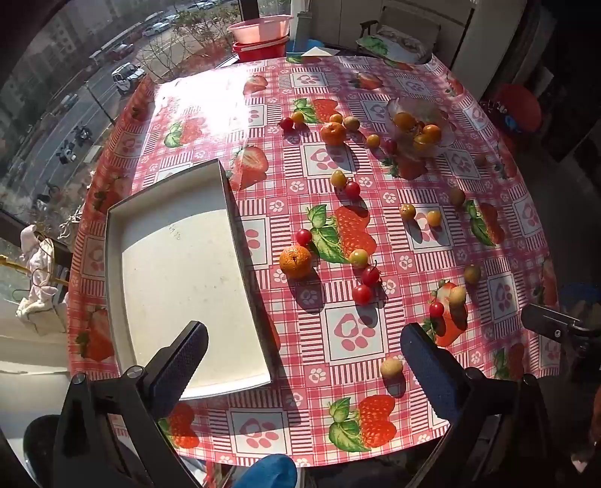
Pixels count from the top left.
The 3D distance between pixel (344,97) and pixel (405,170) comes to 19.9 cm.
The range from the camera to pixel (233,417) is 22.3 cm.
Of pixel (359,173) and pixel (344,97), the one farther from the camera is pixel (344,97).
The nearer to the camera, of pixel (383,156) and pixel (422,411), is pixel (422,411).
